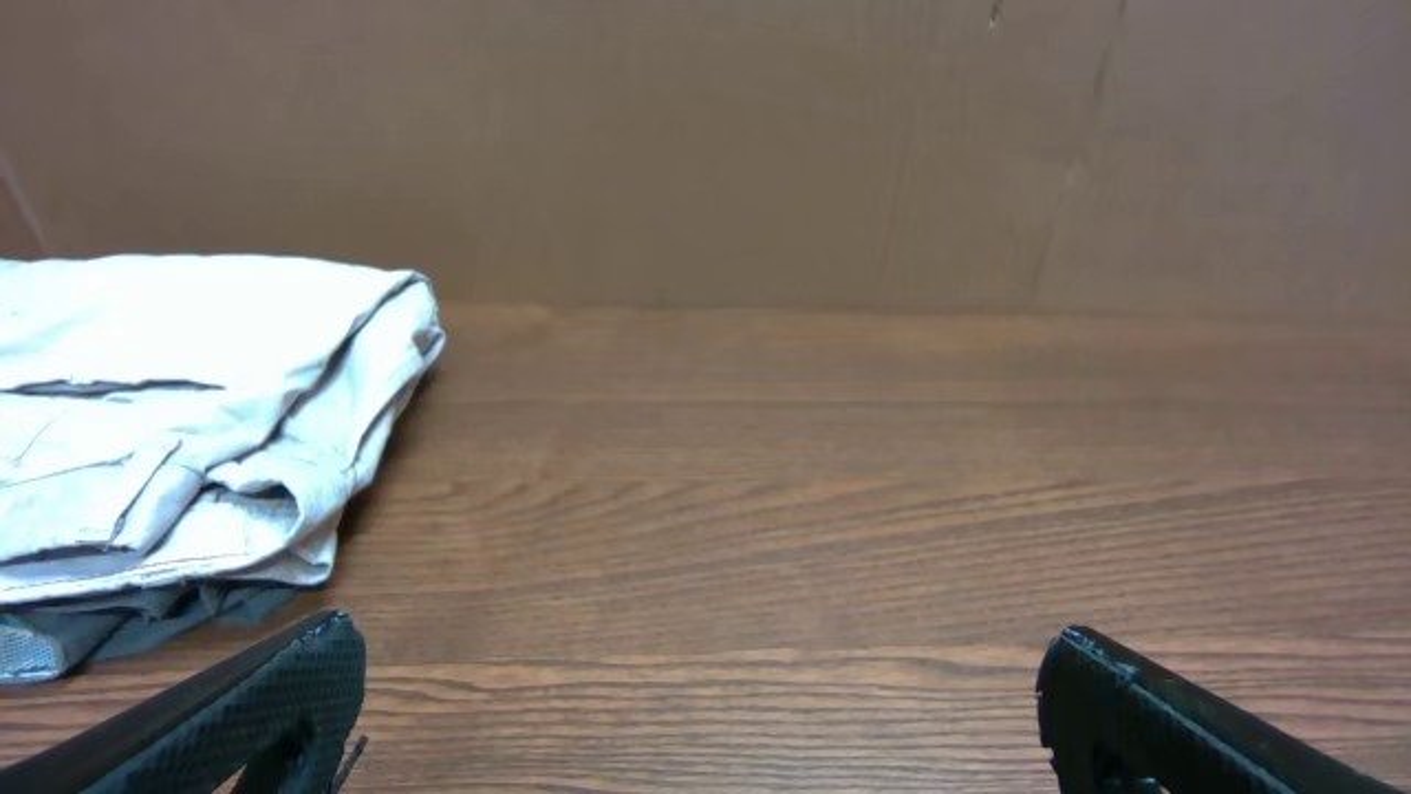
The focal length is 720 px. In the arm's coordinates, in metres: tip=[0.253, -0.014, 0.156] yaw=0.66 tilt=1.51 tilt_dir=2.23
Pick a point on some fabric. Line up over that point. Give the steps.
Fabric: at (212, 373)
Spot straight below the gripper: below the picture
Offset right in the picture ≈ -0.238 m
Offset up in the picture ≈ 0.244 m
Picture right, in the arm's axes = (cos(yaw), sin(yaw)) = (cos(0.66), sin(0.66)) = (0.790, 0.613)
Picture up, in the arm's axes = (-sin(yaw), cos(yaw)) = (-0.613, 0.790)
Move = offset right × picture right + offset up × picture up = -0.238 × (0.790, 0.613) + 0.244 × (-0.613, 0.790) = (-0.338, 0.047) m
New position = tip + move = (0.253, -0.014) + (-0.338, 0.047) = (-0.085, 0.033) m
Length of the move = √((-0.338)² + 0.047²) = 0.341 m
Lined up already (within 0.02 m)? 0.341 ≥ 0.02, so no
